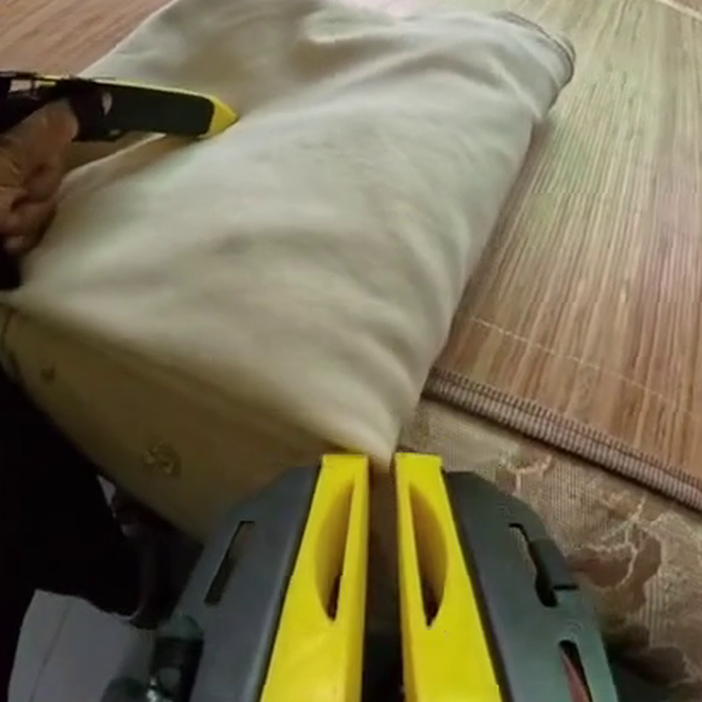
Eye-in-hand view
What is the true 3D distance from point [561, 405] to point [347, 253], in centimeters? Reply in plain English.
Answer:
Taking depth into account, point [561, 405] and point [347, 253] are 11.6 cm apart.
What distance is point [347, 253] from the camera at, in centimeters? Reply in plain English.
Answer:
In this image, the depth of point [347, 253] is roughly 18.5 cm.
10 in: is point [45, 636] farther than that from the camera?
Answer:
Yes
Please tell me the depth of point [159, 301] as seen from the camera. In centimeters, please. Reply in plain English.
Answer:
In this image, the depth of point [159, 301] is roughly 18.9 cm.
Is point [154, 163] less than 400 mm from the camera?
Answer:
Yes
